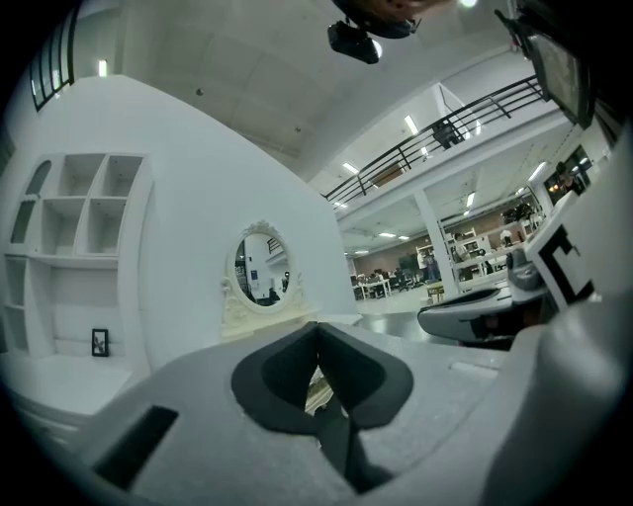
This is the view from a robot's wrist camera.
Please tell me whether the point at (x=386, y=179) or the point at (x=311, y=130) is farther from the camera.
the point at (x=311, y=130)
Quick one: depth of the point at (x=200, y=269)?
about 0.79m
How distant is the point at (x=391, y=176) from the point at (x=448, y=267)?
about 2.40m
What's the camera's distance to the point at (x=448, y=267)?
about 2.19m
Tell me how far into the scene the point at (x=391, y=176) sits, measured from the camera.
about 3.17m
